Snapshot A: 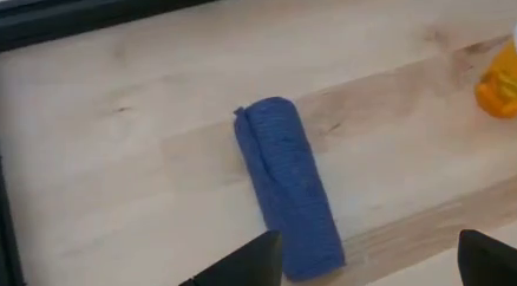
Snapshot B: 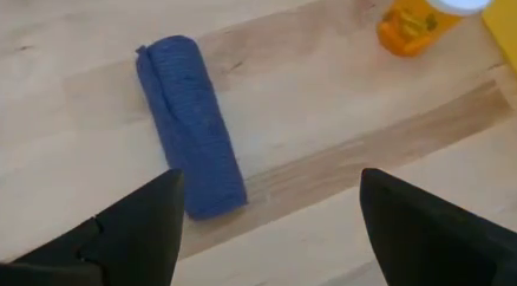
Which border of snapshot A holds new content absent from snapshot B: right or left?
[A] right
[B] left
[B] left

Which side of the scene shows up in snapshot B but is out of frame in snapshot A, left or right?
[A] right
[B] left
[A] right

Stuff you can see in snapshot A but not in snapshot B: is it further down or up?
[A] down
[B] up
[B] up

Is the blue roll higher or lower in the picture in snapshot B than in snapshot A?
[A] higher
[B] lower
[A] higher

